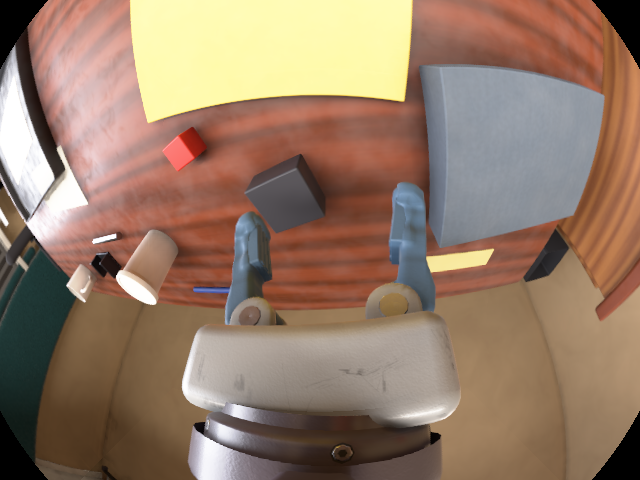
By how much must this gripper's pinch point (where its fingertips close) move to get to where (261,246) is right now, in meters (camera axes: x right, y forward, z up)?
(-0.033, -0.016, -0.020)

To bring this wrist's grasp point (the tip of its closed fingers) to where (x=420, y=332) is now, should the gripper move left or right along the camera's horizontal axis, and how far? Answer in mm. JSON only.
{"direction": "right", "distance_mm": 18}

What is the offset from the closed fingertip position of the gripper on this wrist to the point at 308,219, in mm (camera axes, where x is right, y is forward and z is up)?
(-15, 97, 4)

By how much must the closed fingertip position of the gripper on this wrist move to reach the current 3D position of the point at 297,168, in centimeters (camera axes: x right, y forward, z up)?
(-2.3, 5.9, 4.5)

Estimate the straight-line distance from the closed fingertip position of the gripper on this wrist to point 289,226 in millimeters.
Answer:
111

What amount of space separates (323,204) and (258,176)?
7.3 centimetres

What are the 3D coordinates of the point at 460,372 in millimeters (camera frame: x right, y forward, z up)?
(1095, 1235, -1032)

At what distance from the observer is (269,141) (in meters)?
0.196

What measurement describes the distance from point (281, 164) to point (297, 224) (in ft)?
0.208

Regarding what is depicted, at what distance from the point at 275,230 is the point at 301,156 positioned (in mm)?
83

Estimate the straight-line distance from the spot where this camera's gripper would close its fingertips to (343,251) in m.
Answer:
0.186

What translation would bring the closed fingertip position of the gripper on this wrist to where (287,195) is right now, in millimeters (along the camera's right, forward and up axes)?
(-34, 78, 25)

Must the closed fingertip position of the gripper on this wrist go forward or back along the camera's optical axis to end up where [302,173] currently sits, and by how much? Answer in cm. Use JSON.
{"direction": "forward", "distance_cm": 6.6}

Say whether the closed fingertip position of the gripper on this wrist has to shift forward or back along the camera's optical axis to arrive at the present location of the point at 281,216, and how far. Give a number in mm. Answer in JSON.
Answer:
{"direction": "forward", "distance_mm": 96}

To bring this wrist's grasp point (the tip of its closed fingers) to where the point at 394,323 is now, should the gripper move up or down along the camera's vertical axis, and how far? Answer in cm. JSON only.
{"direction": "down", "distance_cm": 3.5}

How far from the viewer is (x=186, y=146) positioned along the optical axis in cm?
16.7

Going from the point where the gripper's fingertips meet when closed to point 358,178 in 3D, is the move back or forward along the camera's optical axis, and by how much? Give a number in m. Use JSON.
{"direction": "forward", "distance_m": 0.100}

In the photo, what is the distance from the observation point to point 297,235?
0.284 metres

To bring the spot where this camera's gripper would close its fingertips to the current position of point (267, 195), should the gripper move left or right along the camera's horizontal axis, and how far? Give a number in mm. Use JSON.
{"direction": "left", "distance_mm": 54}

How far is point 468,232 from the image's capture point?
207 mm
